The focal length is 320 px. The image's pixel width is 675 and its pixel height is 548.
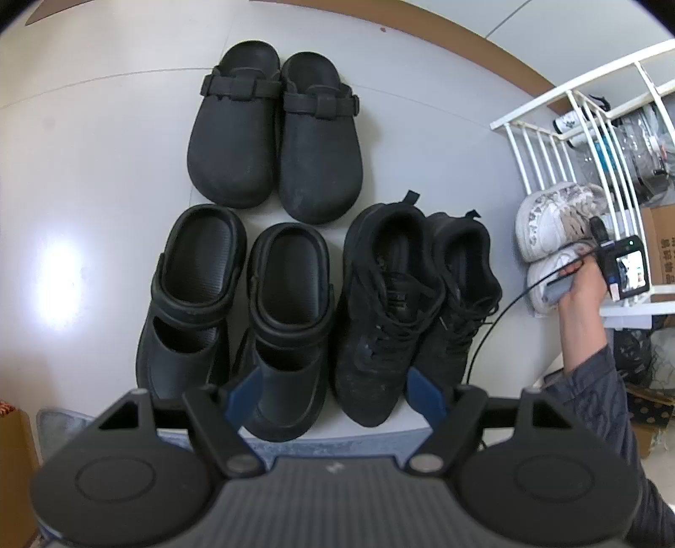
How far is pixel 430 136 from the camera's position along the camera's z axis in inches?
18.53

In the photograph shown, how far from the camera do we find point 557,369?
0.550 metres

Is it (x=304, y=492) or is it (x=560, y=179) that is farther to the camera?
(x=560, y=179)

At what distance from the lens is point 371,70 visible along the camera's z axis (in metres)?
0.447

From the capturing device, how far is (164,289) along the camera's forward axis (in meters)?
0.258

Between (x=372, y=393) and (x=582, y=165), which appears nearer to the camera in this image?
(x=372, y=393)

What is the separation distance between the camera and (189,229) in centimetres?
30.9

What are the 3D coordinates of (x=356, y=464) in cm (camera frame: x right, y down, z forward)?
(0.5, 3.6, 6.2)

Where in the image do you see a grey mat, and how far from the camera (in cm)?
[320,443], 39.2 cm

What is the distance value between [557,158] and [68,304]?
986mm

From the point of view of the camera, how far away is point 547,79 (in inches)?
19.98

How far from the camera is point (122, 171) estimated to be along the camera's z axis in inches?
12.78

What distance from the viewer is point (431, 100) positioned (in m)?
0.480

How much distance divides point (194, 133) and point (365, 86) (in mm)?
299

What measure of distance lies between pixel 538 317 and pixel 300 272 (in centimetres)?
48.4

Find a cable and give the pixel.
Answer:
(498, 319)

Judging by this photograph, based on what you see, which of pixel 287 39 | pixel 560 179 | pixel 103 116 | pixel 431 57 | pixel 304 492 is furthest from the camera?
pixel 560 179

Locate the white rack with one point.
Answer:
(556, 122)

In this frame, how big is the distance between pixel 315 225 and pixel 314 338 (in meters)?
0.170

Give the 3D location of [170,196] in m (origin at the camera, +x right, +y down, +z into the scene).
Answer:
(-0.210, -0.130, 0.346)
